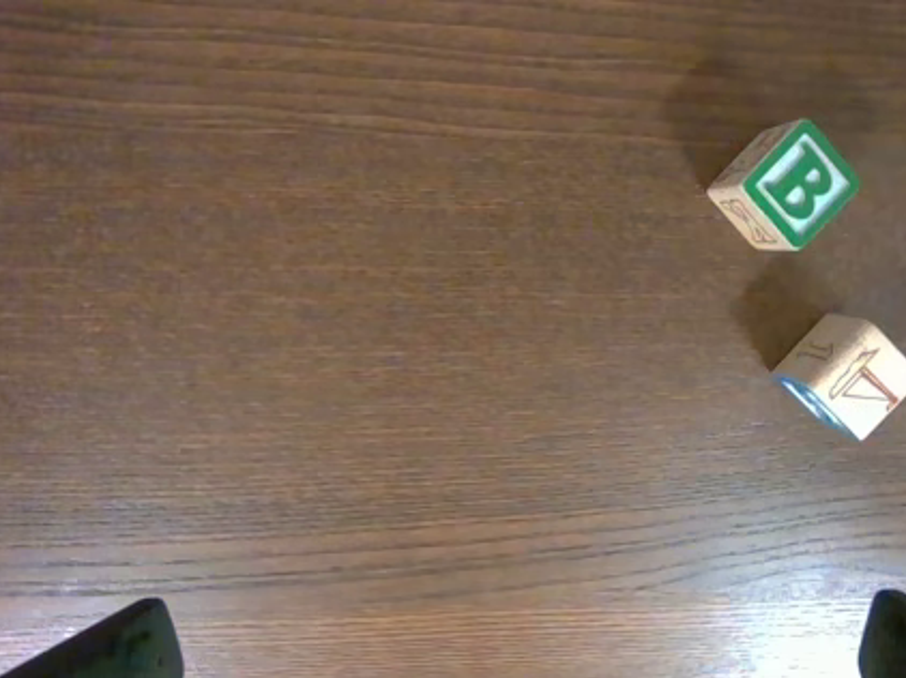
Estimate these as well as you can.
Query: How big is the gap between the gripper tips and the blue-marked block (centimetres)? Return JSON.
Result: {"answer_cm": 18}
